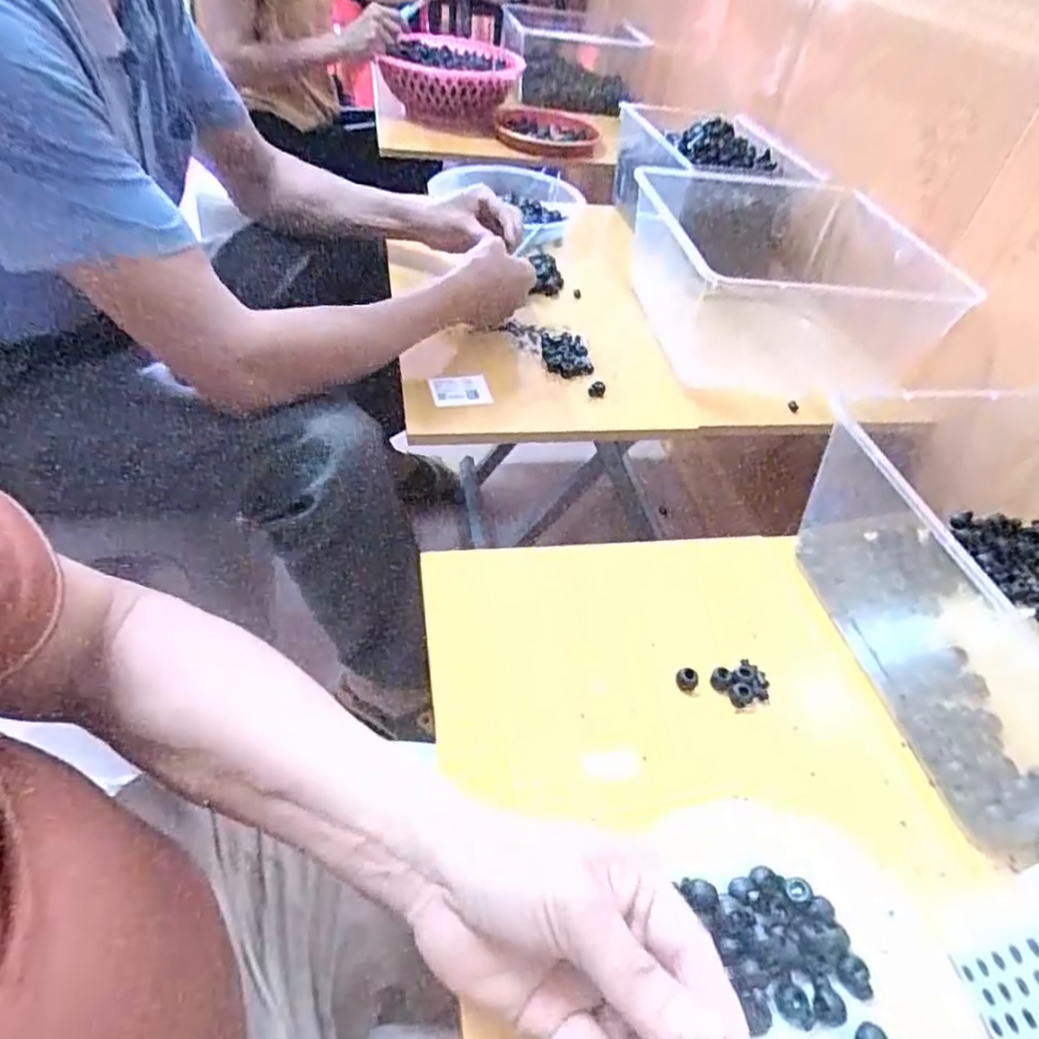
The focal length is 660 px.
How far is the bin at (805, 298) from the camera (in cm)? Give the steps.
Opposite edges: (631, 265), (982, 298)
True size ≈ 42.6 cm
Size in the image = sqrt((982 - 631)^2 + (298 - 265)^2) = 353 px
Depth = focal length * true size / size in the image = 660 * 42.6 / 353 = 79.6 cm
